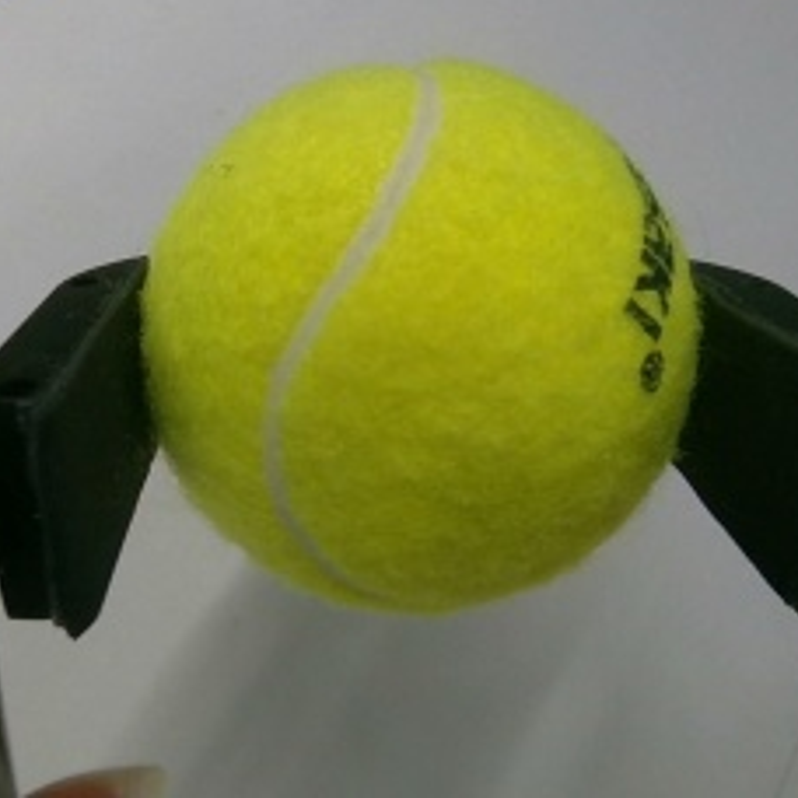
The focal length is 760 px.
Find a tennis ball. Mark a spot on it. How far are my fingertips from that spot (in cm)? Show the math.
Where the fingertips would meet: pixel (393, 345), depth ≈ 10.8 cm
Tennis ball: pixel (425, 323), depth ≈ 7.7 cm
Forward = object depth − fingertip depth = 7.7 − 10.8 = -3.1 cm
Right of the fingertips ≈ 0.2 cm
Down from the fingertips ≈ -0.1 cm
Straight-line distance = √(forward² + right² + down²) = √((-3.1)² + 0.2² + (-0.1)²) = 3.1 cm
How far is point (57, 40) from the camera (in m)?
0.239
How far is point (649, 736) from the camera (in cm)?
15.9
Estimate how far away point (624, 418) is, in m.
0.083
